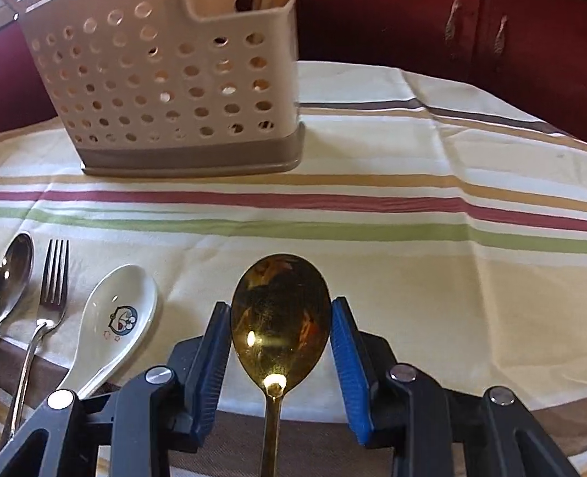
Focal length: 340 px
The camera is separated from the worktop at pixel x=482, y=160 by 9 inches.
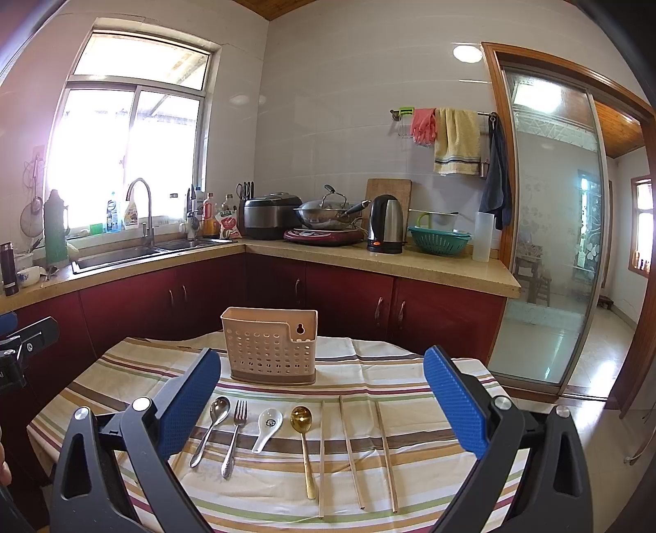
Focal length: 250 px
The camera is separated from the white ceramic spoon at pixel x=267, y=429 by 14 inches.
